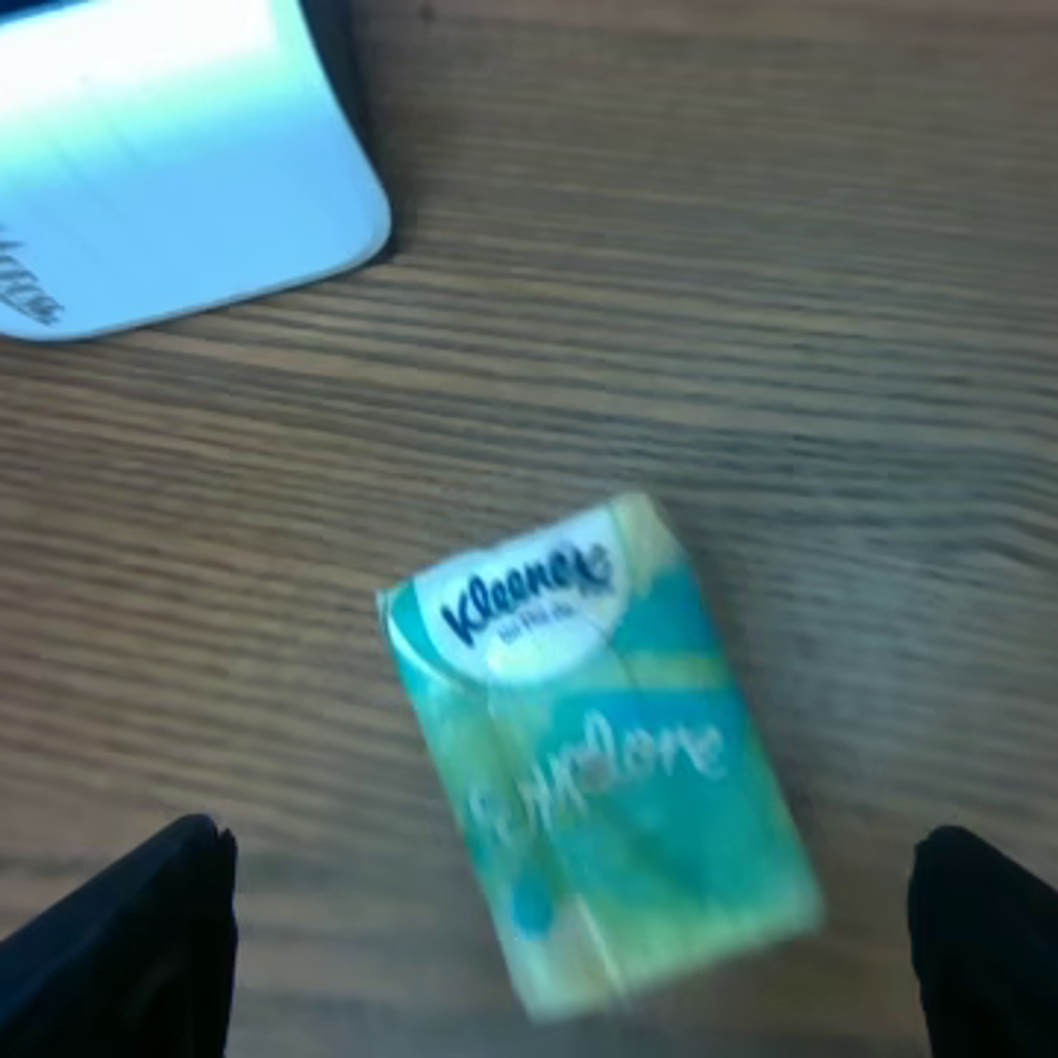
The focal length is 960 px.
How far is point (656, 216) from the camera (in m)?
0.193
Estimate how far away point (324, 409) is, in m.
0.194
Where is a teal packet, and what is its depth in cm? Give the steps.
Position in the image: (609, 780)
Edges: (519, 539), (680, 975)
Apparent size = sqrt((680 - 519)^2 + (975 - 539)^2) = 465 px
Real size: about 7.3 cm
Distance from the camera = focal length * real size / apparent size = 960 * 7.3 / 465 = 15.1 cm
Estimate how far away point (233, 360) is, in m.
0.198
